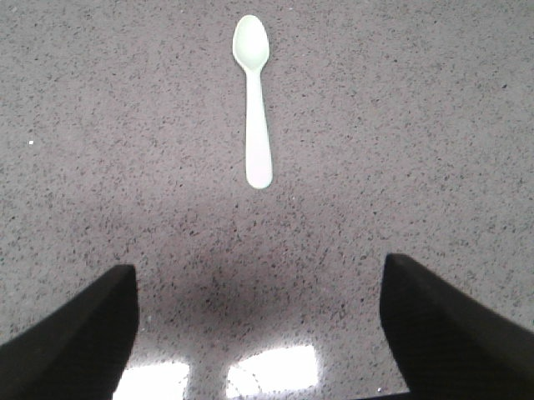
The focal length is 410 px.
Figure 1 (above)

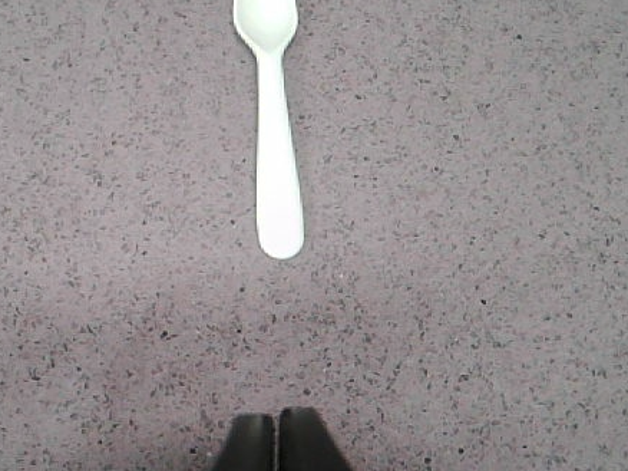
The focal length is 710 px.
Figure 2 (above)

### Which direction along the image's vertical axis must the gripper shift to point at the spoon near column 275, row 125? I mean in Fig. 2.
up

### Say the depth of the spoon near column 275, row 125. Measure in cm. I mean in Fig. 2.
33.7cm

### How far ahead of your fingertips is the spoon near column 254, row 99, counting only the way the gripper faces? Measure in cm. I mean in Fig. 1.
24.7cm

